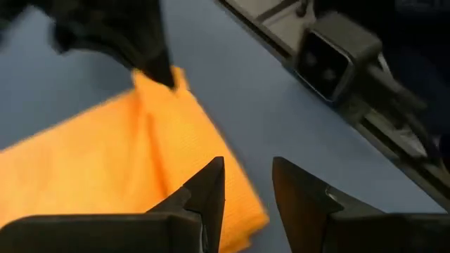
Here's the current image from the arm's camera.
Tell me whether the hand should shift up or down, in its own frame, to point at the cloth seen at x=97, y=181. Down.
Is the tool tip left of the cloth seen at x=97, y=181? Nope.
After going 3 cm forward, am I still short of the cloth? Yep.
